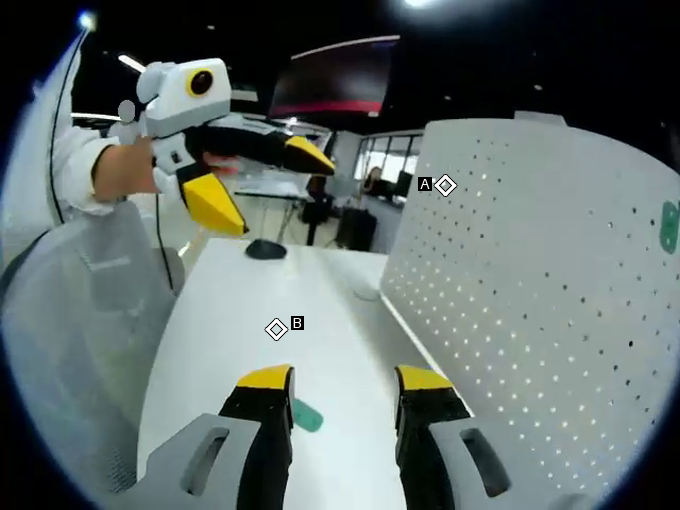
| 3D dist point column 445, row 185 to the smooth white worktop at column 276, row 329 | 13.2 inches |
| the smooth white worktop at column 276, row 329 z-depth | 12.1 inches |
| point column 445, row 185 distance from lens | 12.2 inches |
